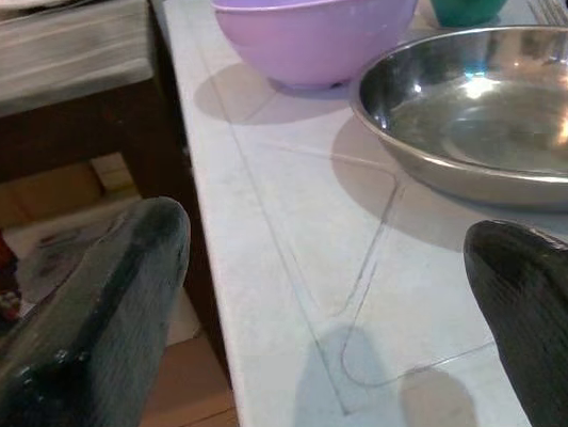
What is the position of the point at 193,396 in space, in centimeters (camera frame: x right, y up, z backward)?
(-18.0, -36.4, -88.1)

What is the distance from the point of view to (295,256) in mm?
172

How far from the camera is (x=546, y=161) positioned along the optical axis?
7.59 inches

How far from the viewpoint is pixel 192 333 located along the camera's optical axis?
96.7 centimetres

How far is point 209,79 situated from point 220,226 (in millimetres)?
191

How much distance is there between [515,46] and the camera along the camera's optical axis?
0.785 ft

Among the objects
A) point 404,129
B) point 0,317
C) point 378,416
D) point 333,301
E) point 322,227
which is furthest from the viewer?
point 0,317

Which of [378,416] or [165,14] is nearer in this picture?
[378,416]

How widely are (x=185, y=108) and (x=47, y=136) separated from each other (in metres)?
0.204

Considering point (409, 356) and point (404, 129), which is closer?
point (409, 356)

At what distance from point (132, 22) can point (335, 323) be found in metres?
0.531

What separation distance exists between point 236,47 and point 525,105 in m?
0.177

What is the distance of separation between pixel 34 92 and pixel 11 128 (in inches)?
1.81

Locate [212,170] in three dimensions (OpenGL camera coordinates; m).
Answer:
(-0.039, 0.023, -0.236)

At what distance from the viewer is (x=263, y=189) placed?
8.34 inches

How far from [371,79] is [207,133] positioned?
107 millimetres

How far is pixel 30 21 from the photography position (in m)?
0.651

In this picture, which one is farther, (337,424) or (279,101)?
(279,101)

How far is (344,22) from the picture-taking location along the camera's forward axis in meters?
0.234

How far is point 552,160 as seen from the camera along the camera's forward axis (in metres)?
0.193

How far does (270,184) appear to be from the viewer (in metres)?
0.215

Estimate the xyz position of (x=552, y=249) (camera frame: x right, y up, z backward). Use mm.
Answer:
(47, -6, -74)

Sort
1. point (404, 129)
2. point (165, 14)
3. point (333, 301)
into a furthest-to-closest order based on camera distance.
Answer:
point (165, 14), point (404, 129), point (333, 301)
